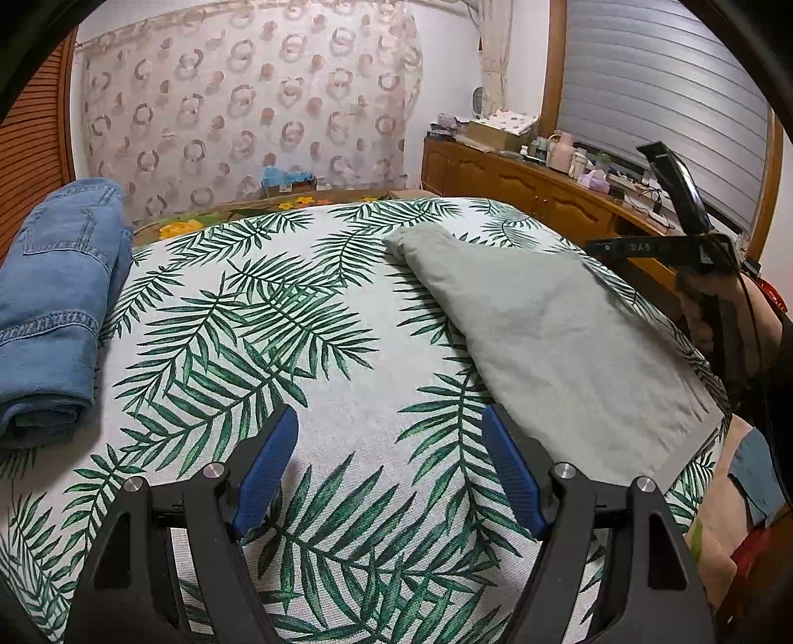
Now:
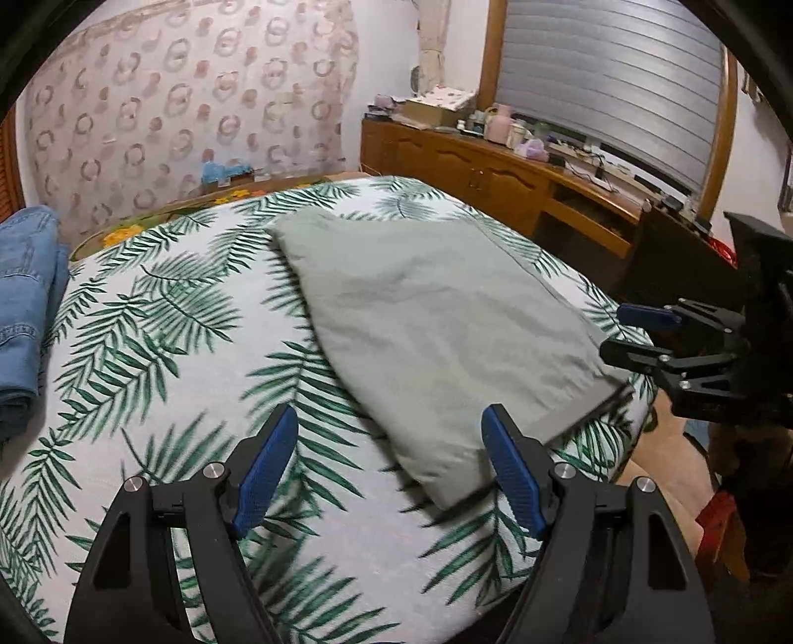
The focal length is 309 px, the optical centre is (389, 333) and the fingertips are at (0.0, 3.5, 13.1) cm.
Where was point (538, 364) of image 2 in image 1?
[657, 408]
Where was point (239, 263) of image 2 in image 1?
[356, 274]
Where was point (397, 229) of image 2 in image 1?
[518, 258]
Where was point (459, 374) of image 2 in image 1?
[605, 416]
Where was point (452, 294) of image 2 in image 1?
[585, 333]
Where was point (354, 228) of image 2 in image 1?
[477, 252]
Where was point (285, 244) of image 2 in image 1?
[419, 261]
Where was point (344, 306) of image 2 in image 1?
[500, 340]
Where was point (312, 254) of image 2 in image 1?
[453, 277]
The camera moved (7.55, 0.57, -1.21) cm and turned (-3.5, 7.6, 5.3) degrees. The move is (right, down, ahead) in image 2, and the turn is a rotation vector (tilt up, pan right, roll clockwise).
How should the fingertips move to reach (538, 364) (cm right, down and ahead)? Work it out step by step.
In image 1: (657, 408)
Lens distortion: too large to triangulate
Depth by eye ~ 19.8 cm
Right of the camera ~ 10.5 cm
Down from the camera ~ 2.1 cm
From the fingertips = (right, down, depth) - fingertips = (10.5, 2.1, 19.8) - (0.0, 3.5, 13.1) = (10.5, -1.4, 6.7) cm
Would the fingertips close on that exact spot? no
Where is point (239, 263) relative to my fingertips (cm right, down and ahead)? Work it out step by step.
In image 1: (356, 274)
Lens distortion: too large to triangulate
Depth by eye ~ 26.2 cm
Right of the camera ~ -14.2 cm
Down from the camera ~ -6.7 cm
From the fingertips = (right, down, depth) - fingertips = (-14.2, -6.7, 26.2) - (0.0, 3.5, 13.1) = (-14.2, -10.2, 13.1) cm
Would the fingertips close on that exact spot? no
